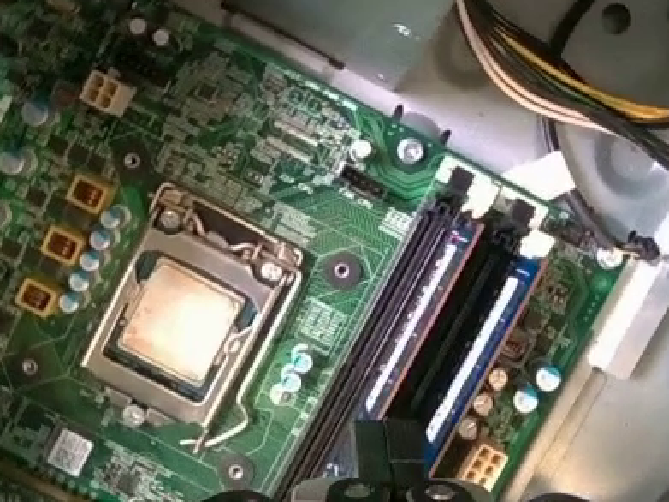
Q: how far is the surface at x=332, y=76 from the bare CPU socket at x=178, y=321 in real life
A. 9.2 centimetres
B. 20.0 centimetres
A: A.
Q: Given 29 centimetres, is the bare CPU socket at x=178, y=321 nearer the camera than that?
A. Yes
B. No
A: A.
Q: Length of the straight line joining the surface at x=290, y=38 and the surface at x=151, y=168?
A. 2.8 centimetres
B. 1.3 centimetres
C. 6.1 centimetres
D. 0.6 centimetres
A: C.
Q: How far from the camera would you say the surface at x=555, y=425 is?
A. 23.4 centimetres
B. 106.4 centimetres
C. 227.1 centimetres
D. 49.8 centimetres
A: A.
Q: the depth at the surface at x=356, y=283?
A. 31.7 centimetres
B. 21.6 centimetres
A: B.
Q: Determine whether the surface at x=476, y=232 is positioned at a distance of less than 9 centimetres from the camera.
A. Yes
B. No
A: B.
